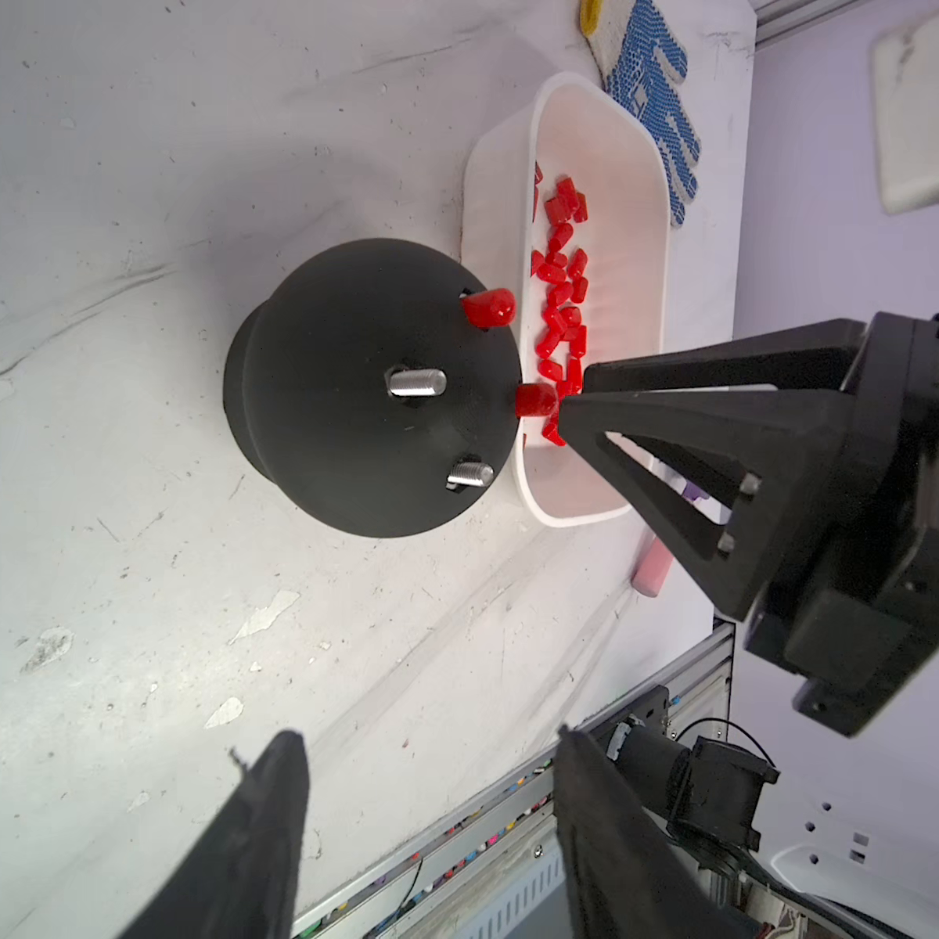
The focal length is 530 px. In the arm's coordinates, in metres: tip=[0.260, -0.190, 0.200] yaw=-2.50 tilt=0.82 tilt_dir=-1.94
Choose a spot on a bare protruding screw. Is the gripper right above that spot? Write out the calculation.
Bare protruding screw: at (413, 383)
Going straight down, the gripper lands at: (156, 564)
Gap right in the picture ≈ 0.049 m
Gap up in the picture ≈ 0.069 m
Picture right, in the arm's axes = (cos(yaw), sin(yaw)) = (cos(-2.50), sin(-2.50)) = (-0.801, -0.598)
Picture up, in the arm's axes = (-sin(yaw), cos(yaw)) = (0.598, -0.801)
Move = gap right * picture right + gap up * picture up = 0.049 * (-0.801, -0.598) + 0.069 * (0.598, -0.801) = (0.002, -0.085) m
New position = tip + move = (0.260, -0.190) + (0.002, -0.085) = (0.262, -0.275) m
Distance to move = sqrt(0.002^2 + (-0.085)^2) = 0.085 m
Lined up (within 0.02 m)? 0.085 >= 0.02, so no
